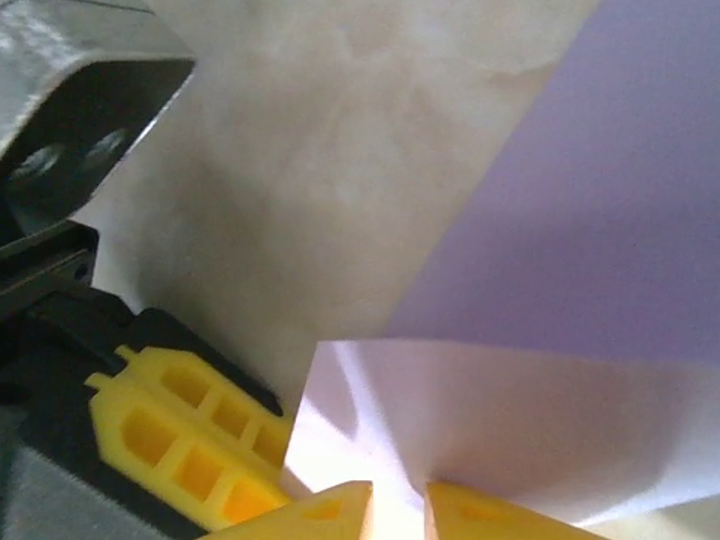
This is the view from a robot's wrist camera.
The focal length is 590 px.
Is it the case that the surface at 705,185 lies farther from the camera than the surface at 375,373?

no

Is it the case that the surface at 655,139 lies farther from the camera than the surface at 330,197?

no

Please tell me the depth of the surface at 20,475 as seen from the camera. (Unit: cm) Number only.

9.3

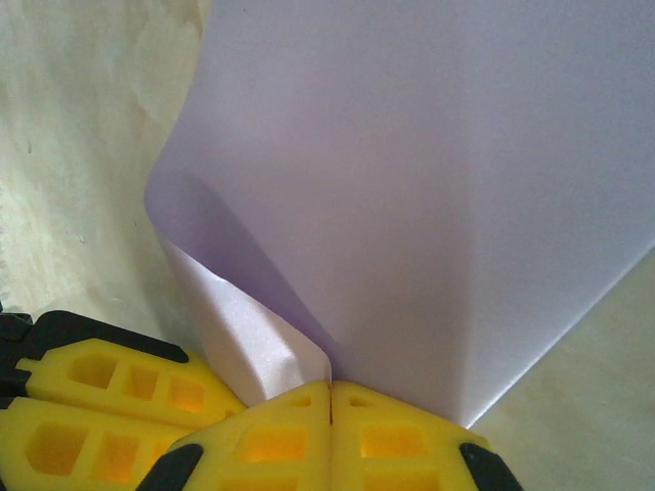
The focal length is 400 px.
Is it the case that the surface at 473,340 lies farther from the camera than the surface at 232,205?

no

Is it the case that the surface at 29,165 lies farther from the camera than the surface at 12,386?

yes

Please tell me the depth of the surface at 406,172 as seen from the camera. (Unit: cm) Number only.

7.3

